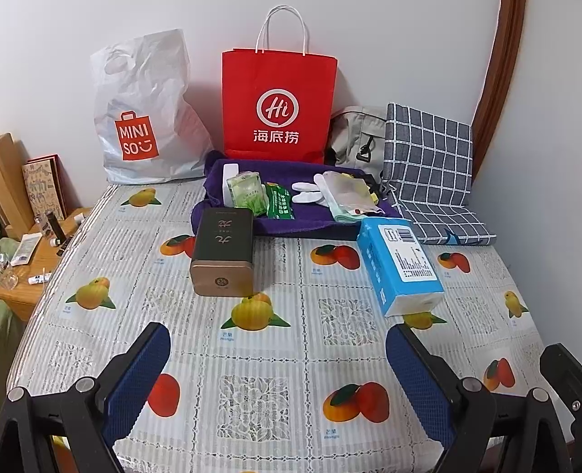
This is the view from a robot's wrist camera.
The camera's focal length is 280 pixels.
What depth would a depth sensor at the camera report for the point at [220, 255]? 13.6 inches
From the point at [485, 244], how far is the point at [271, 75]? 23.1 inches
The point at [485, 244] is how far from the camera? 20.8 inches
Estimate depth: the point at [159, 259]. 16.0 inches
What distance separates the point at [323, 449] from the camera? 9.2 inches
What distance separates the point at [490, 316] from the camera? 15.2 inches
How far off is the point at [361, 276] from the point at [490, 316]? 10.2 inches
